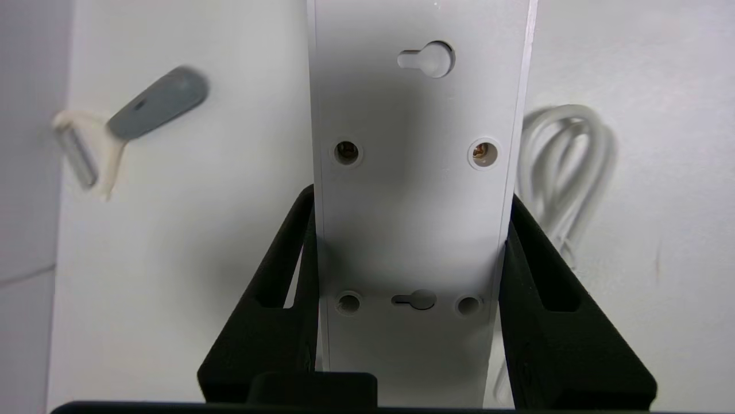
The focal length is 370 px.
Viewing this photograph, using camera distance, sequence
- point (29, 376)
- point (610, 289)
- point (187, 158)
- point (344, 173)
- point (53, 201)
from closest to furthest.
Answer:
point (344, 173) → point (610, 289) → point (187, 158) → point (53, 201) → point (29, 376)

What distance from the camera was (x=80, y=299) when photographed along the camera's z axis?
1.166ft

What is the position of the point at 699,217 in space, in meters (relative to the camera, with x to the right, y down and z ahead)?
(0.166, 0.004, 0.187)

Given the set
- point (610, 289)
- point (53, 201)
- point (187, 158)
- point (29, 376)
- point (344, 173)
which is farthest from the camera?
point (29, 376)

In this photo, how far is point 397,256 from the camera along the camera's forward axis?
10.6 cm

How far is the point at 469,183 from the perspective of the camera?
9.9 cm

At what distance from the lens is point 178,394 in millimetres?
338

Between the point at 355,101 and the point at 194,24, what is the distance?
227 mm

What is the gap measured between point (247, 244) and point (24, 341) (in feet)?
0.838

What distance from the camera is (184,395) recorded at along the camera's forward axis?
336 mm

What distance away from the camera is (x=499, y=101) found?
92 millimetres

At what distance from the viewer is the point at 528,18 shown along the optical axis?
8.6 cm

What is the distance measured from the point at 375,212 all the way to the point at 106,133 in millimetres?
293

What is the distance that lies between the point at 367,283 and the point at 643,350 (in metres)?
0.192

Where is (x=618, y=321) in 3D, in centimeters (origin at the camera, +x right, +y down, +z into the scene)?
(14.0, 6.3, 20.9)

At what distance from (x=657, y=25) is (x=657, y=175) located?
0.072 metres

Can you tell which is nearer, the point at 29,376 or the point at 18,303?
the point at 18,303

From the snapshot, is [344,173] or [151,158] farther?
[151,158]

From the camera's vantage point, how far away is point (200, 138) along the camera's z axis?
27.5 centimetres

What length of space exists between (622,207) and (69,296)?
46.5 centimetres

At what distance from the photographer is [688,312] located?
7.75 inches

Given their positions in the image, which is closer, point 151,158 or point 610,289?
point 610,289

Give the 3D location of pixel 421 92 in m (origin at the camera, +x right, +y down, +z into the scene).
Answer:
(0.013, -0.029, 0.092)
